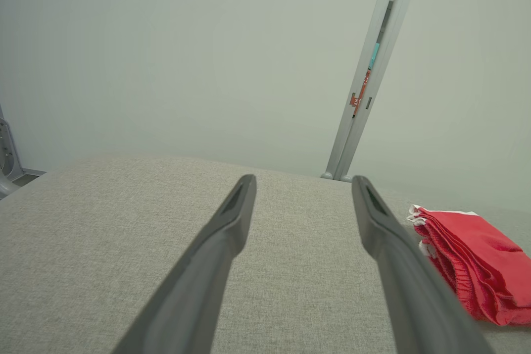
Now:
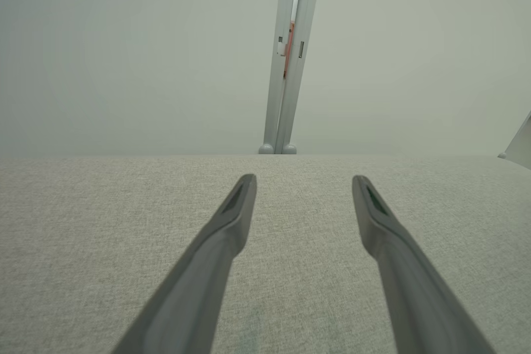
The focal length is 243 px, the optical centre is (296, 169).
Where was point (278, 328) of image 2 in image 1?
[345, 273]
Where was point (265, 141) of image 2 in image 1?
[327, 170]
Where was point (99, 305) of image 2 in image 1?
[255, 241]
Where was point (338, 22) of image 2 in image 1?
[402, 84]
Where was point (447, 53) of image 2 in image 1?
[501, 115]
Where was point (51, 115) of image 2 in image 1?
[182, 129]
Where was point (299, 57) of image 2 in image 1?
[366, 108]
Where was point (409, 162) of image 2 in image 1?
[448, 204]
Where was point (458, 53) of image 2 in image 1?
[512, 116]
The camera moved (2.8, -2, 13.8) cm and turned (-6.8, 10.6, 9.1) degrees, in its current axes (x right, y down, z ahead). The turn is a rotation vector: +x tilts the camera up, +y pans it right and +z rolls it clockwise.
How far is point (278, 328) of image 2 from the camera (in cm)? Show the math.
Match in image 1: (345, 273)
Lens distortion: small
Corrected for the turn = (345, 273) rotated by (6.8, -10.6, -9.1) degrees = (311, 233)
Disparity in y = 233 - 328 = -95 px
Pixels from centre = 233 - 169 = 64 px
Depth = (focal length * move down - pixels from centre * move ahead) / disparity = (243 * (-2) - 64 * 13.8) / (-95) = (-486 - 883.2) / (-95) = -1369.2 / (-95) = 14.4 cm
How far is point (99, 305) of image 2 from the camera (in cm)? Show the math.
Match in image 1: (255, 241)
Lens distortion: too large to triangulate
Estimated depth ≈ 13.6 cm
